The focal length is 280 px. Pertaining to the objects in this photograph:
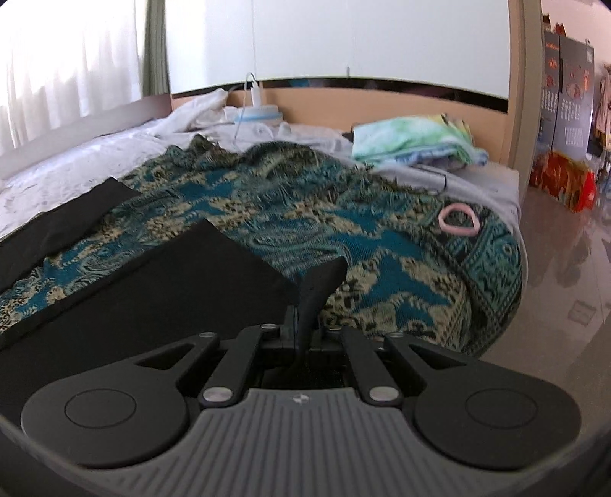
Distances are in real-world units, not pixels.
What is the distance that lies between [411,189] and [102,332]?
356mm

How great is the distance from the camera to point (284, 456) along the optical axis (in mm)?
39

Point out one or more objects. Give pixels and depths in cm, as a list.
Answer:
- pant leg [172,290]: 20.0 cm

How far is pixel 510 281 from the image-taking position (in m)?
0.208

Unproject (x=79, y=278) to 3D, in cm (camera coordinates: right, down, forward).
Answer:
(-21.9, 3.5, 21.8)

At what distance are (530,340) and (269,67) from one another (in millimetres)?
1222

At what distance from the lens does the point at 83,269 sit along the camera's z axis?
229mm

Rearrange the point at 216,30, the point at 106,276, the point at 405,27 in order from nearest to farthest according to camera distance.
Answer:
the point at 106,276 < the point at 405,27 < the point at 216,30

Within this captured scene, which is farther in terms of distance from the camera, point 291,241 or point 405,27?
point 405,27

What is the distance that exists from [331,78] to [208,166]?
0.458m

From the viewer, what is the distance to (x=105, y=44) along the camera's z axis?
998 millimetres

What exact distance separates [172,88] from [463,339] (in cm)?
160.4

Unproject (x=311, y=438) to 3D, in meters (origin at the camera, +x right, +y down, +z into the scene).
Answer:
(0.002, 0.036, 0.044)

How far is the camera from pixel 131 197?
371 millimetres

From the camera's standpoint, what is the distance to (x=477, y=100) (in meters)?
0.447

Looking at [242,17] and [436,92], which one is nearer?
[436,92]

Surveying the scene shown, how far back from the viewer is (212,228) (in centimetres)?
26.0

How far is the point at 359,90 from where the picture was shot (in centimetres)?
61.5
